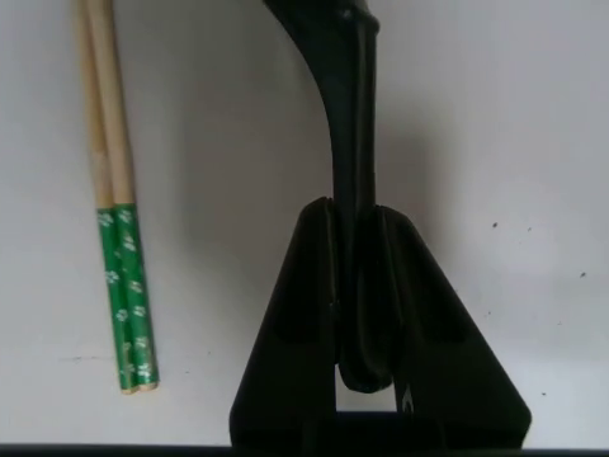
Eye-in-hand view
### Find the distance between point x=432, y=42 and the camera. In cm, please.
15.9 centimeters

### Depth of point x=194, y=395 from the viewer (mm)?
181 millimeters

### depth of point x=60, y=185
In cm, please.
17.8 centimeters

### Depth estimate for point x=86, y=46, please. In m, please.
0.170 meters

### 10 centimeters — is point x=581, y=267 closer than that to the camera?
No

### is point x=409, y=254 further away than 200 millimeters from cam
No

